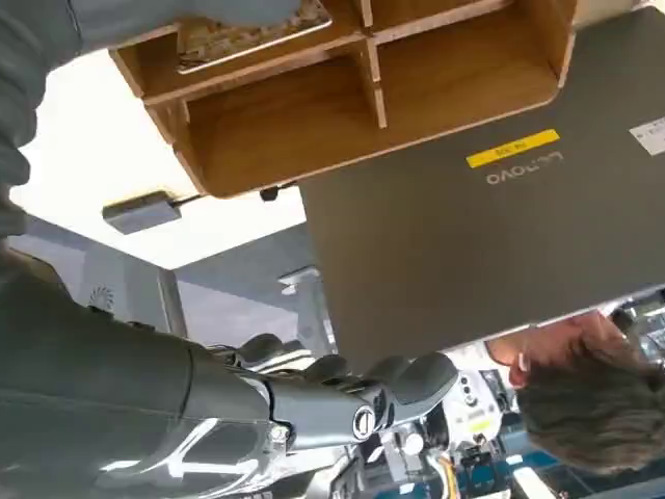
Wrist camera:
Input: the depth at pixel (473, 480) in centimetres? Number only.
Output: 192.2
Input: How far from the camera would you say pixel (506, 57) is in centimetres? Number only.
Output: 24.0
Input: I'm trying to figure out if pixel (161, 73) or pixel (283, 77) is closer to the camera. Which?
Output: pixel (161, 73)
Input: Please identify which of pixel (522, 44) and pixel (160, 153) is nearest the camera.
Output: pixel (522, 44)
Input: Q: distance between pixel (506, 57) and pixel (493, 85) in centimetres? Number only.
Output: 2.0
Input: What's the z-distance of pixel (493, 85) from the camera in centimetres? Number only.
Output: 23.5
